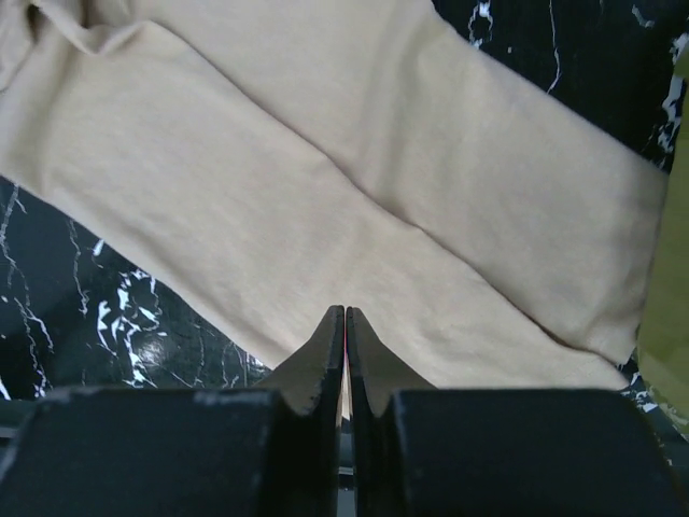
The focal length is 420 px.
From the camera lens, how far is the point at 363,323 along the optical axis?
12.9 centimetres

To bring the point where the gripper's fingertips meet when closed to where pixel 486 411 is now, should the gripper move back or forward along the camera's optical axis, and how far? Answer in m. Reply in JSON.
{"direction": "back", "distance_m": 0.116}

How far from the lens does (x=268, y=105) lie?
238mm

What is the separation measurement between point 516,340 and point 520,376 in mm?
24

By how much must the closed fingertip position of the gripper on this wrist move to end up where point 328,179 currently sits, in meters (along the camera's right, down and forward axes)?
(-0.010, -0.067, 0.093)

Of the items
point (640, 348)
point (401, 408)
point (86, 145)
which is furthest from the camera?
point (86, 145)

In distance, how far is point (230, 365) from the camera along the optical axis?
0.285 metres

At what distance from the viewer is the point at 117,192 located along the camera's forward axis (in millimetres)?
263

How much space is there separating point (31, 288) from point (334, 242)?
0.721 feet

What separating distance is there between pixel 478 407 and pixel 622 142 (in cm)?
24.1

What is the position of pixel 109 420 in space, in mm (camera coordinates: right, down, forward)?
(-19, 12, 33)

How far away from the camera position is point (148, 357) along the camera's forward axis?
293 mm

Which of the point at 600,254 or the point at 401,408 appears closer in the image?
the point at 401,408

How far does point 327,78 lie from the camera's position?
0.230 metres

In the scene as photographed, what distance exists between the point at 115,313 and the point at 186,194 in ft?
0.337

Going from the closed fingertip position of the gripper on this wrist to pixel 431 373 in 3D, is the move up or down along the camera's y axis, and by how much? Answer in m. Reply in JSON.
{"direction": "down", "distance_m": 0.049}

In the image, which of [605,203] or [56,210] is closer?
[605,203]

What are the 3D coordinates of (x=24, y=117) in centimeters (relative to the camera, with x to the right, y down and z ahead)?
(-20.1, -9.0, 25.9)

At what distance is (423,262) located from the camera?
0.248 m

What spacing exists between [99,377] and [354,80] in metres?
0.269

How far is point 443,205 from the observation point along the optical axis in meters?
0.237

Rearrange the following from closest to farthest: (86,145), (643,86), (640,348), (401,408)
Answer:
(401,408)
(643,86)
(640,348)
(86,145)

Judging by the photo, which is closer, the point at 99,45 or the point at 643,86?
the point at 643,86

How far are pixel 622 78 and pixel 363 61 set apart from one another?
13.3cm

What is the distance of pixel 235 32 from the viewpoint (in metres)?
0.231

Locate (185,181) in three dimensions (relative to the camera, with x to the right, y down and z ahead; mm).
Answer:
(-99, -50, 255)

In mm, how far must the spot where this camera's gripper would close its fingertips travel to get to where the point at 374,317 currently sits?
112
